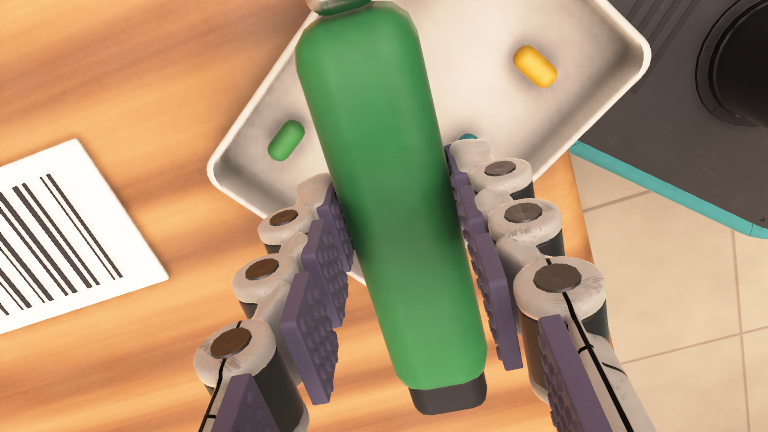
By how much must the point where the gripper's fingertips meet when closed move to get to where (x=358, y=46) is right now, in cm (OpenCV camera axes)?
(-1.0, -4.0, -2.4)

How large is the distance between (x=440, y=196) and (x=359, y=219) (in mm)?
23

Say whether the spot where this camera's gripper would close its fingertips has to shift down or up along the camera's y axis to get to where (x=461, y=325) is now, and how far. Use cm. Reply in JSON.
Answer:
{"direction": "down", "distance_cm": 3.2}

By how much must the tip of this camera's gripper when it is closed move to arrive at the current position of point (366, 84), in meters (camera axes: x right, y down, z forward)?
(-0.009, -0.032, -0.021)

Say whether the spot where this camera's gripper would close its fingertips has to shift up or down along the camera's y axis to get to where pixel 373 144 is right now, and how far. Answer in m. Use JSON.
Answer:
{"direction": "up", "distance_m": 0.019}

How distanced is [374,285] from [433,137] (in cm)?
4.7

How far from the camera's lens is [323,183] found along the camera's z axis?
15.5 centimetres

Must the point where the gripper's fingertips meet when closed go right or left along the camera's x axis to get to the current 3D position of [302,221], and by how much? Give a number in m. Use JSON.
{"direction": "left", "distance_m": 0.025}

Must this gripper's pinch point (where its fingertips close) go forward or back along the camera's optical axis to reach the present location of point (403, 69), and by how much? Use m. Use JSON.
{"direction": "back", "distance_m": 0.022}

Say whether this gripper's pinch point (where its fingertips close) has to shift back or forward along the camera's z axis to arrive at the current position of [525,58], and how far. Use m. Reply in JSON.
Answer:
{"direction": "forward", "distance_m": 0.059}

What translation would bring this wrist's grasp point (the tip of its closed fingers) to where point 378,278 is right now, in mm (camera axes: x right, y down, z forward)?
(-6, 17, 5)

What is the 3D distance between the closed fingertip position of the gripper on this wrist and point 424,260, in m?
0.01

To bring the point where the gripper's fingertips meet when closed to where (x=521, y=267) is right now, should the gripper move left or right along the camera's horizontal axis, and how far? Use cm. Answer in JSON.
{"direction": "right", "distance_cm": 2.1}

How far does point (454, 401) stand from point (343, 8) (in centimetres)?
12.5

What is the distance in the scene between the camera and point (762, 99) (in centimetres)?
64.8

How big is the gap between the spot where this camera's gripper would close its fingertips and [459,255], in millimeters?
20

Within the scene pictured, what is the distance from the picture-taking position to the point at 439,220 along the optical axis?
146 millimetres

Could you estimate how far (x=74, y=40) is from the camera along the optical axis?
0.22m

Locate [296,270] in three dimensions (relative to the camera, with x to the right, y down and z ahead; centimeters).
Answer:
(-1.9, 1.2, 11.9)

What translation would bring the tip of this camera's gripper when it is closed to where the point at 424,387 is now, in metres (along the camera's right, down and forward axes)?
(0.008, 0.054, 0.023)
